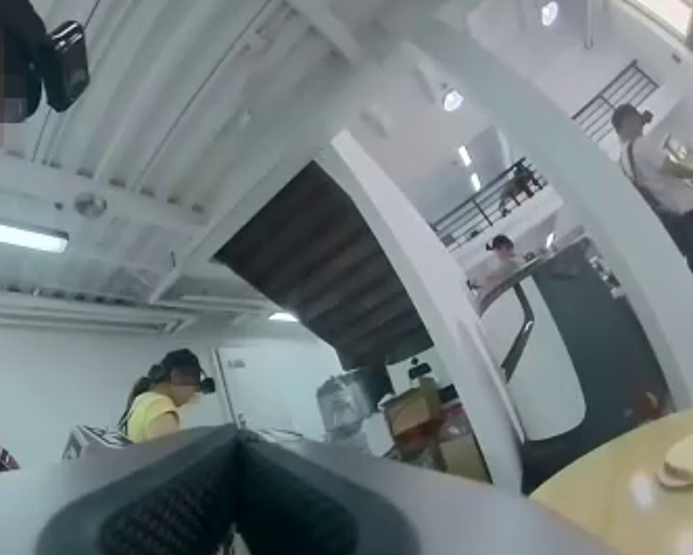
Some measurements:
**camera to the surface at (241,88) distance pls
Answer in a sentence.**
The distance between the lens and the surface at (241,88) is 159.5 centimetres.

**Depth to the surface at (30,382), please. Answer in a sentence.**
The surface at (30,382) appears at a camera distance of 170.7 centimetres.

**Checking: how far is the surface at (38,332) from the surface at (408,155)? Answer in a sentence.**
The real-world distance between the surface at (38,332) and the surface at (408,155) is approximately 715.0 centimetres.

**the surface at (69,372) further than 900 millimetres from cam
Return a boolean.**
true

